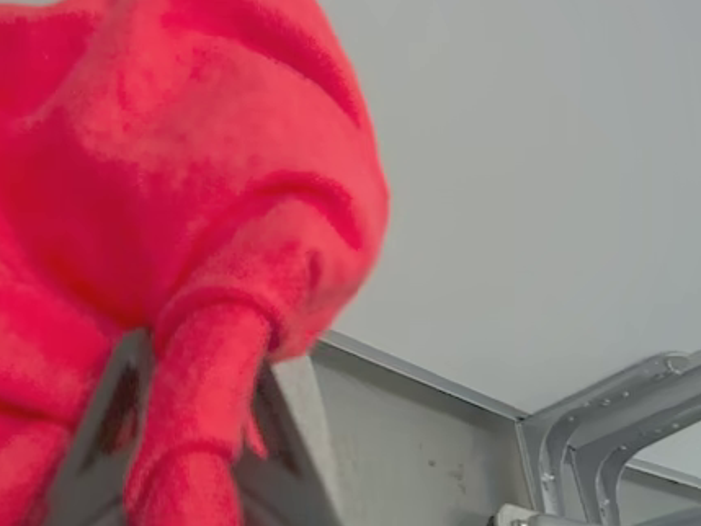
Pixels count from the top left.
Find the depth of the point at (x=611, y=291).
861 millimetres
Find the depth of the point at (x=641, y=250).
809 millimetres
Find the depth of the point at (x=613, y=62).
618 millimetres
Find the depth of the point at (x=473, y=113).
640 millimetres
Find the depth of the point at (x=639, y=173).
718 millimetres
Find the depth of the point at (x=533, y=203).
733 millimetres
